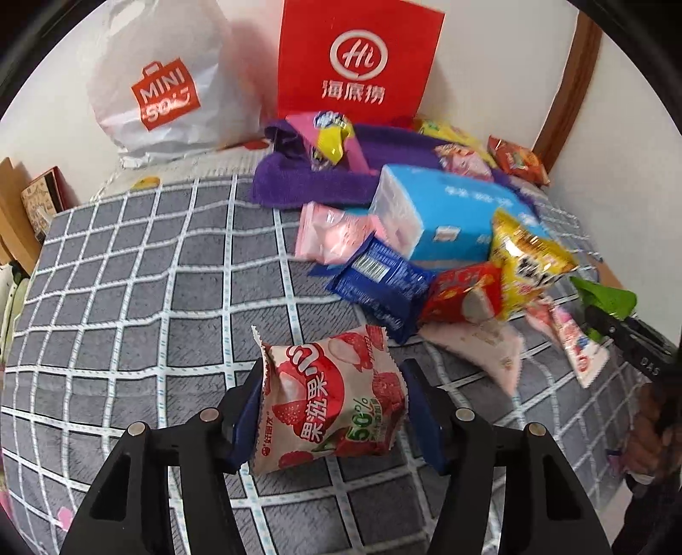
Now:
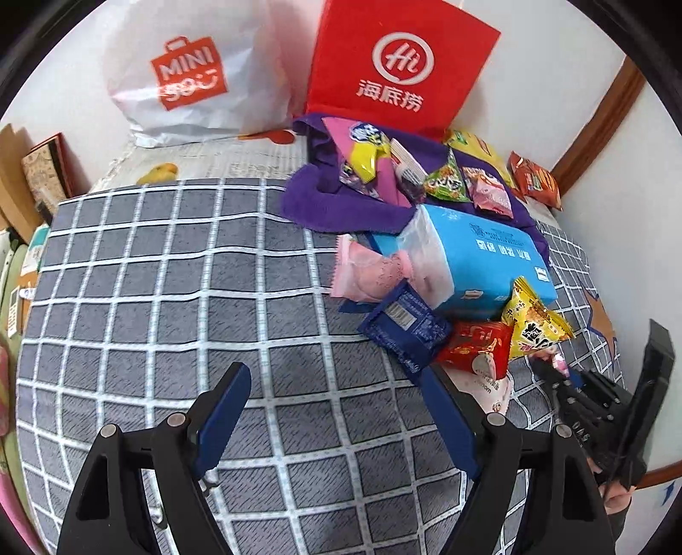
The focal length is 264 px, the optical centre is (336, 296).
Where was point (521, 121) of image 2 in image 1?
[491, 102]
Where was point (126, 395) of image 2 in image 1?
[93, 370]
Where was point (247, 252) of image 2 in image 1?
[216, 233]
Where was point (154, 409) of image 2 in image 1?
[116, 381]
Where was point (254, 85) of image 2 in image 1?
[224, 98]
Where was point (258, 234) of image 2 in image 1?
[228, 218]
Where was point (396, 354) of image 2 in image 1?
[371, 309]
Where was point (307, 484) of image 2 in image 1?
hidden
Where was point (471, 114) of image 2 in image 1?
[441, 104]
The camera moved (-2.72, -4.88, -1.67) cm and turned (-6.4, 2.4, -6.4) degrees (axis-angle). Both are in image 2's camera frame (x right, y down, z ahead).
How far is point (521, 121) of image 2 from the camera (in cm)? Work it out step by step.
Same point in image 1: (491, 102)
Lens distortion: too large to triangulate
Depth ~ 37.9 cm
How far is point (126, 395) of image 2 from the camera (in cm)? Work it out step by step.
Same point in image 1: (93, 370)
Lens distortion: too large to triangulate
Depth ~ 12.5 cm
